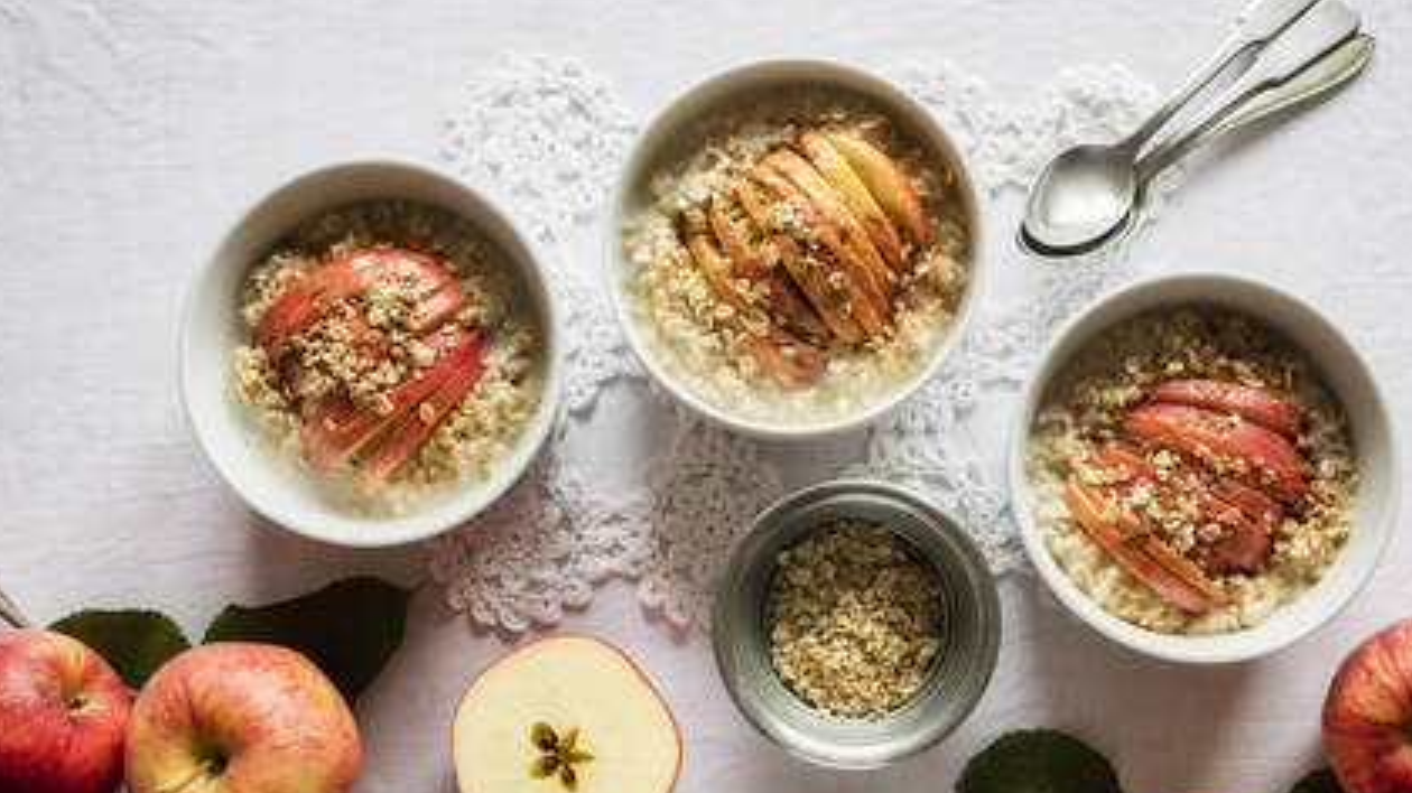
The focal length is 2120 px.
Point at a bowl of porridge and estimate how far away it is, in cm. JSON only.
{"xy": [1205, 468], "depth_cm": 69.5}
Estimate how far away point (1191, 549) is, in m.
0.693
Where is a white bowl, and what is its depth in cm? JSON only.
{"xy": [230, 330], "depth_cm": 70.9}
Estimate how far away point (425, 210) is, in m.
0.718
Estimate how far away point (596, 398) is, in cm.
73.4
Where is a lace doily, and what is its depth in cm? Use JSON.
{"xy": [707, 465], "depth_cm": 73.0}
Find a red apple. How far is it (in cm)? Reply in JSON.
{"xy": [240, 754], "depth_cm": 67.6}
